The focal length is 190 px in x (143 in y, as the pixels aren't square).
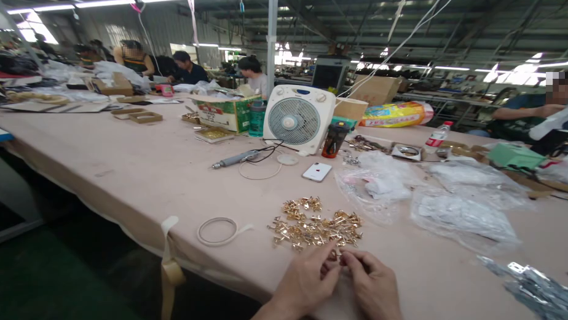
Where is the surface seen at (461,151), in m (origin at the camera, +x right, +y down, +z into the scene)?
(0.902, -0.060, 0.978)

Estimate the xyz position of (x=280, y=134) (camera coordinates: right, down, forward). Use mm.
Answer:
(-15, -163, 917)

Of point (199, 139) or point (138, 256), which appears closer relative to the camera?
point (199, 139)

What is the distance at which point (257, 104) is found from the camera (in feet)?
3.244

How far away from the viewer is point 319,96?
0.740 metres

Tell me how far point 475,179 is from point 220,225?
94.9cm

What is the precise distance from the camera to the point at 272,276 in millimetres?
370

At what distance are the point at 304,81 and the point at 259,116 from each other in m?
5.591

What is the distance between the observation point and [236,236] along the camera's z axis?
1.449ft

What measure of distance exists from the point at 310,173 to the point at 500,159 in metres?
0.937

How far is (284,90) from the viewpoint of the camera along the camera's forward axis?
2.679 ft

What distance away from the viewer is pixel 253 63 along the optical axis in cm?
201.3

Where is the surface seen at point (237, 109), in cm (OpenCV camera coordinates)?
(-22.8, -33.2, 94.3)

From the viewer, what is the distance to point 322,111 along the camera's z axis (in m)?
0.760

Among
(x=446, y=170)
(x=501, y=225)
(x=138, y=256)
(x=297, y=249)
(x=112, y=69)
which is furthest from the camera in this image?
(x=112, y=69)

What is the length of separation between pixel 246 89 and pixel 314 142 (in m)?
0.492

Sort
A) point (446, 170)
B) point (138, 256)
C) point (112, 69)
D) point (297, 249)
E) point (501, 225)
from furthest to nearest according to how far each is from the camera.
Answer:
point (112, 69) > point (138, 256) > point (446, 170) > point (501, 225) > point (297, 249)

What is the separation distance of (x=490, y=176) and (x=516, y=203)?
5.82 inches

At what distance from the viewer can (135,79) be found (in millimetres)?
1765

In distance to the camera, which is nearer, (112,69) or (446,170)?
(446,170)

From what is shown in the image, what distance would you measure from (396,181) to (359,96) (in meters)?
1.783

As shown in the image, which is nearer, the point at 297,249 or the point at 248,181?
the point at 297,249

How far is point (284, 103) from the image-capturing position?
837 millimetres
